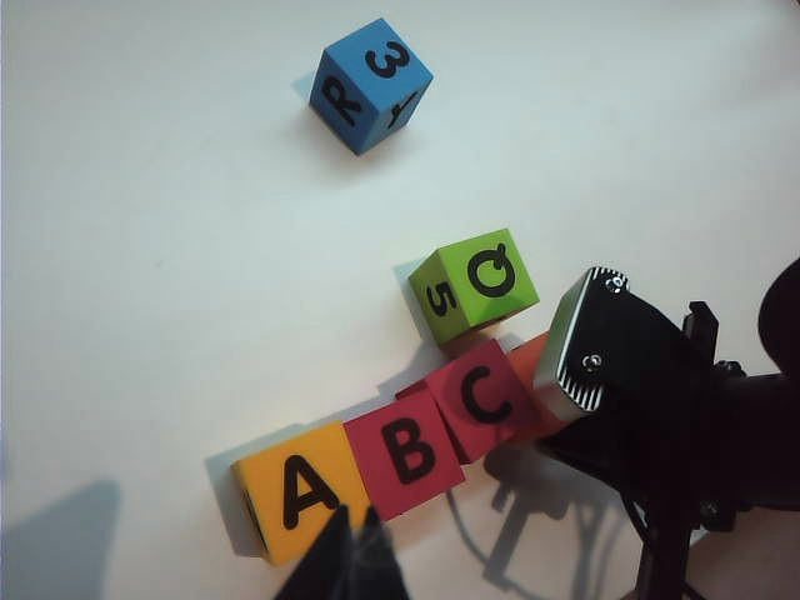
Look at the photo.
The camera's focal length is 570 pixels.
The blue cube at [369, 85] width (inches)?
2.9 in
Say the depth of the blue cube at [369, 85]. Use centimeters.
34.1 cm
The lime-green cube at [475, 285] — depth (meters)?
0.327 m
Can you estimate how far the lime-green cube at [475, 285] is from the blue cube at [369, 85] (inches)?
5.4 in
